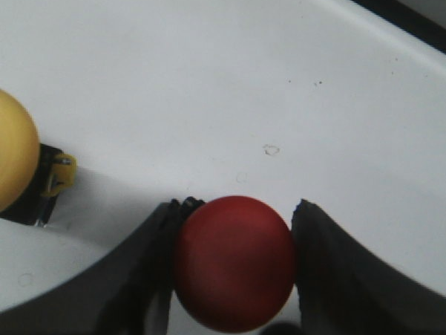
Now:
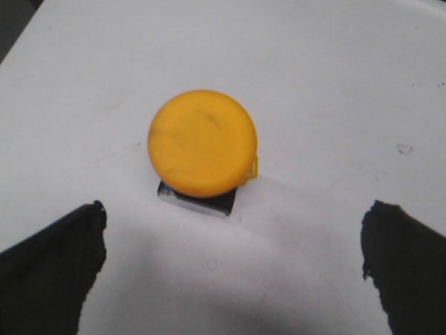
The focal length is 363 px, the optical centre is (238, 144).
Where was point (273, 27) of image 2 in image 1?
out of view
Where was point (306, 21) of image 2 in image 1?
out of view
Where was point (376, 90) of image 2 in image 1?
[250, 83]
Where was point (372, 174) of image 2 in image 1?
[233, 176]
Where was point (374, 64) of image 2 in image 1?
[252, 53]
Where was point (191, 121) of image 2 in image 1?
out of view
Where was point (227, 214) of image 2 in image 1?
[39, 225]
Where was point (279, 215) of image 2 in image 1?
[119, 220]
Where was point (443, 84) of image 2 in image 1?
[320, 82]
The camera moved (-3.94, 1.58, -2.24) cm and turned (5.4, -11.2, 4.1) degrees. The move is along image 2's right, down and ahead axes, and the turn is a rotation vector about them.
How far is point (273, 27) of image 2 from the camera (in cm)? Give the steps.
Match in image 1: out of view, so can't triangulate
Depth by eye ≈ 23.2 cm
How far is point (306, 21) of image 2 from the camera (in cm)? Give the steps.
Match in image 1: out of view, so can't triangulate
Depth by eye ≈ 23.6 cm
